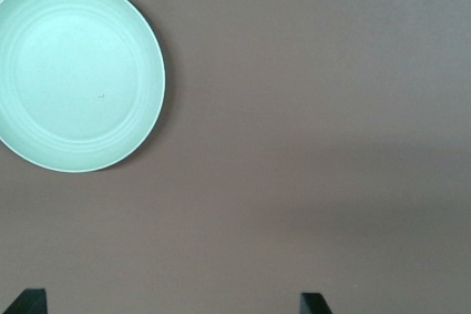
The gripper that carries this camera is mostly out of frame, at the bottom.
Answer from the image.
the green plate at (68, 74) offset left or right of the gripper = 15.1 centimeters to the left
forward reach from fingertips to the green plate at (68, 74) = 36.7 centimeters
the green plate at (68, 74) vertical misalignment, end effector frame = 10.1 centimeters up
